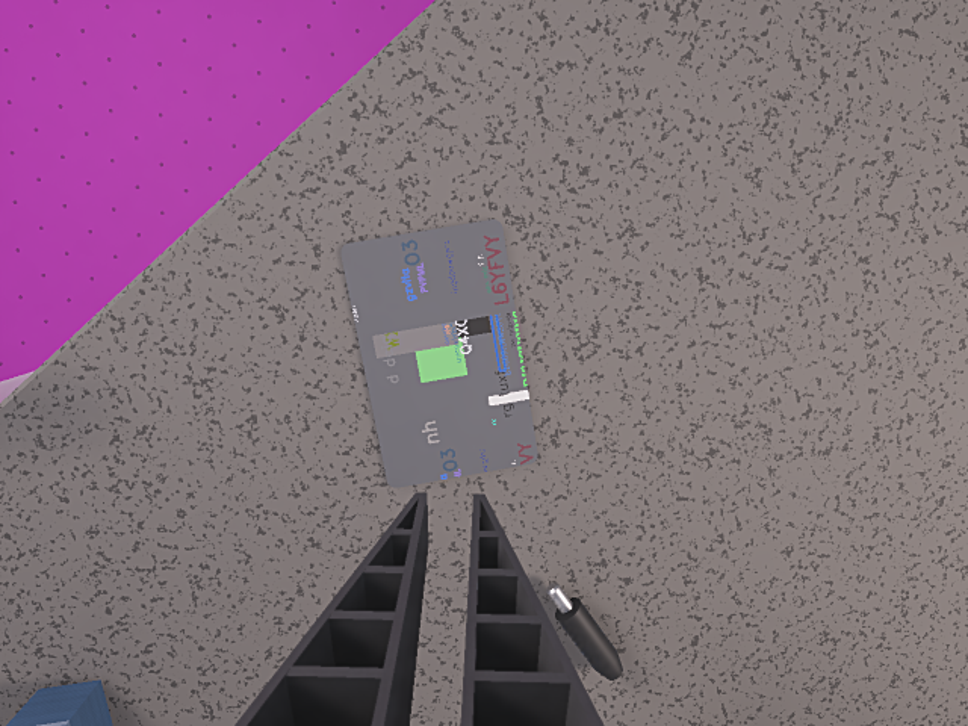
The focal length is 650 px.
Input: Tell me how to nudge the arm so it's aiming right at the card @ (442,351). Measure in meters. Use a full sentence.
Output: To aim the arm at the card @ (442,351), jog it 0.007 m left and 0.011 m up.
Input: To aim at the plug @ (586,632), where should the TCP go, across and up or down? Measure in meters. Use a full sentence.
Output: Lining up the fingers on the plug @ (586,632) means moving them 0.044 m right and 0.084 m down.
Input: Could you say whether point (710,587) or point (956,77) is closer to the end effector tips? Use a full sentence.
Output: For point (710,587) versus point (956,77), the item nearer the tool tip is point (710,587).
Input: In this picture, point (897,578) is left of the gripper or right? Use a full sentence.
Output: To bring the tool in line with point (897,578), nudge it right.
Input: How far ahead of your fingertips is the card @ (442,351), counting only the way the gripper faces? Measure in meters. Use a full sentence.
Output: Counting only the direction the gripper points, the card @ (442,351) is ahead of the jaw tips by 0.072 m.
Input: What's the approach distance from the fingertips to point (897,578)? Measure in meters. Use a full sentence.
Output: Counting only the direction the gripper points, point (897,578) is ahead of the jaw tips by 0.060 m.
